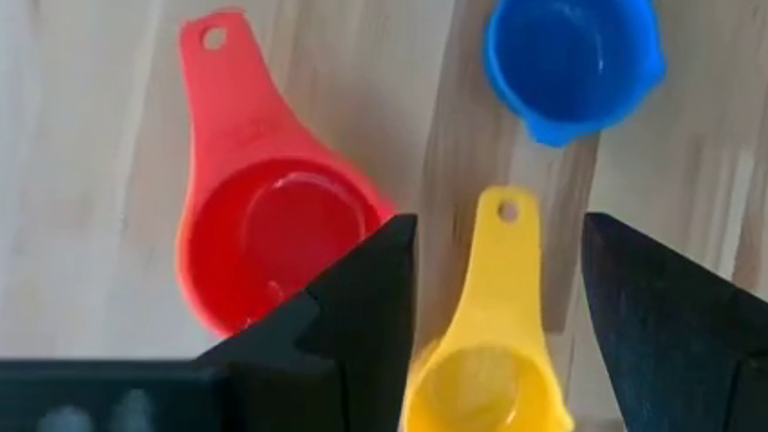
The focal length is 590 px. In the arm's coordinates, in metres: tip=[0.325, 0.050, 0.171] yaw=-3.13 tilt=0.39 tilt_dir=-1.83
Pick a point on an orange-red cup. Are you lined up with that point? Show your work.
Orange-red cup: at (261, 217)
Spot straight below the gripper: (436, 189)
Error right in the picture ≈ -0.081 m
Error up in the picture ≈ -0.010 m
Picture right, in the arm's axes = (cos(yaw), sin(yaw)) = (cos(-3.13), sin(-3.13)) = (-1.000, -0.012)
Picture up, in the arm's axes = (-sin(yaw), cos(yaw)) = (0.012, -1.000)
Move = error right × picture right + error up × picture up = -0.081 × (-1.000, -0.012) + (-0.010) × (0.012, -1.000) = (0.081, 0.011) m
Target = tip + move = (0.325, 0.050) + (0.081, 0.011) = (0.406, 0.061) m
Length of the move = √(0.081² + 0.011²) = 0.082 m
Lined up (within 0.02 m)? 0.082 ≥ 0.02, so no
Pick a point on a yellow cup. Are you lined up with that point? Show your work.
Yellow cup: at (487, 362)
Spot straight below the gripper: (436, 189)
Error right in the picture ≈ 0.025 m
Error up in the picture ≈ -0.086 m
Picture right, in the arm's axes = (cos(yaw), sin(yaw)) = (cos(-3.13), sin(-3.13)) = (-1.000, -0.012)
Picture up, in the arm's axes = (-sin(yaw), cos(yaw)) = (0.012, -1.000)
Move = error right × picture right + error up × picture up = 0.025 × (-1.000, -0.012) + (-0.086) × (0.012, -1.000) = (-0.026, 0.086) m
Target = tip + move = (0.325, 0.050) + (-0.026, 0.086) = (0.299, 0.136) m
Length of the move = √((-0.026)² + 0.086²) = 0.090 m
Lined up (within 0.02 m)? 0.090 ≥ 0.02, so no
